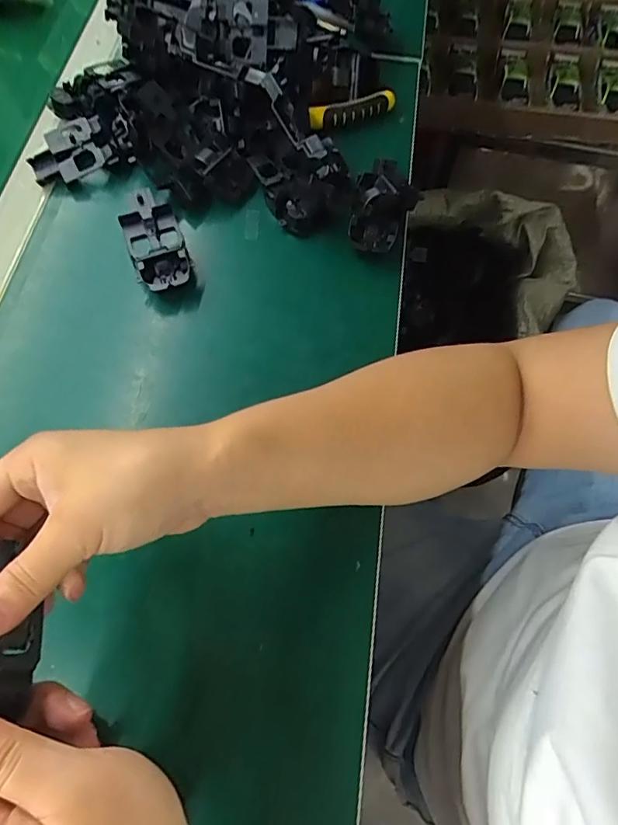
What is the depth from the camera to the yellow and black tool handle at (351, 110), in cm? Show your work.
Opposite edges: (309, 121), (396, 101)
Actual span parallel to the image plane ~ 7.9 cm
Span in the image = sqrt((396 - 309)**2 + (121 - 101)**2) = 89 px
Focal length ~ 500 px
Distance from the camera = focal length * actual span / span in the image = 500 * 7.9 / 89 = 44.4 cm
